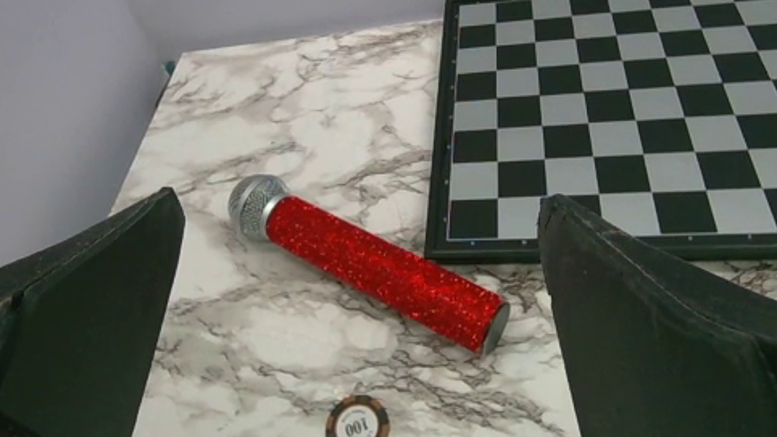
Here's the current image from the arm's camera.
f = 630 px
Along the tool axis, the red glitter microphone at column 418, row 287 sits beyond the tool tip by 10.2 centimeters.
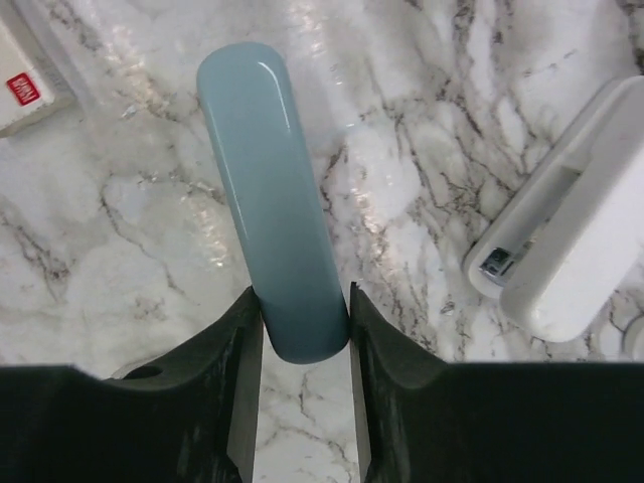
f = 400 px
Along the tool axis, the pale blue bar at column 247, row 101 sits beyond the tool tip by 2.6 centimeters.
